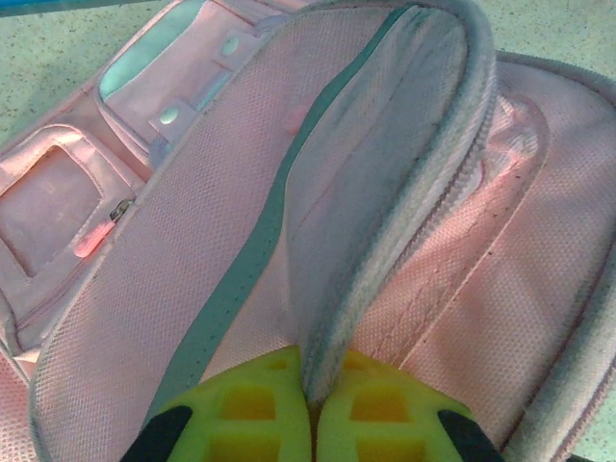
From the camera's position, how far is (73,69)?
359mm

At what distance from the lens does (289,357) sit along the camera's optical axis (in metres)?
0.08

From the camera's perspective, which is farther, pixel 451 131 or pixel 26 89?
pixel 26 89

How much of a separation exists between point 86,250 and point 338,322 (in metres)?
0.24

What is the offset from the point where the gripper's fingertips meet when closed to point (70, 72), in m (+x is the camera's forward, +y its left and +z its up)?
(0.265, 0.230, 0.187)

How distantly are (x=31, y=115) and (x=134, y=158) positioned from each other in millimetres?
149

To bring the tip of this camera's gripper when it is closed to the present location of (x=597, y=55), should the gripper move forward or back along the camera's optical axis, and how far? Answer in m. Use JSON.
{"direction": "forward", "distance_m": 0.311}

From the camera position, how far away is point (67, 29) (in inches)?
14.67

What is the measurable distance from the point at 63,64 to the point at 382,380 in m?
0.43

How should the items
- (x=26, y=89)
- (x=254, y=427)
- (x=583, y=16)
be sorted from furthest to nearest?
1. (x=583, y=16)
2. (x=26, y=89)
3. (x=254, y=427)

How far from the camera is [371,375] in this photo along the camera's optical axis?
0.07 meters

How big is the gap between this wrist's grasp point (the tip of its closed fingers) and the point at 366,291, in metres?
0.03

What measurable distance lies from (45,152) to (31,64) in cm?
11.9

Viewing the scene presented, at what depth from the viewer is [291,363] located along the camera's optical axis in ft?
0.26

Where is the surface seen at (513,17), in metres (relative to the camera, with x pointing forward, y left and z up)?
(0.413, -0.229, 0.237)

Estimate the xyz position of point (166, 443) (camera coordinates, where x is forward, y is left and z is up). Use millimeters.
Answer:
(54, 21, -31)

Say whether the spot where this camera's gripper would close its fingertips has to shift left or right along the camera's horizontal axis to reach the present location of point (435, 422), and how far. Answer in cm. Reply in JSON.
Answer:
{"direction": "right", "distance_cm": 1.9}

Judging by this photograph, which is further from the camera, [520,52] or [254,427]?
[520,52]

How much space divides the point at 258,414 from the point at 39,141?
33.8cm

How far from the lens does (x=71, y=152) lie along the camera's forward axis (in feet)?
0.98

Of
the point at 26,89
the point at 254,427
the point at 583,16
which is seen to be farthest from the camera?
the point at 583,16

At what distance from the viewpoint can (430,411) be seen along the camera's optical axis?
6.1cm

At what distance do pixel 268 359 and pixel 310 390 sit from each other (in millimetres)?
16

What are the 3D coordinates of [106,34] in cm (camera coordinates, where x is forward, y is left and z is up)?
(37.3, 20.3, 19.8)

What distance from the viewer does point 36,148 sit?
1.001 ft

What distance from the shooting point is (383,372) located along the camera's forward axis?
0.07 metres

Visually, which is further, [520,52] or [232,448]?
[520,52]
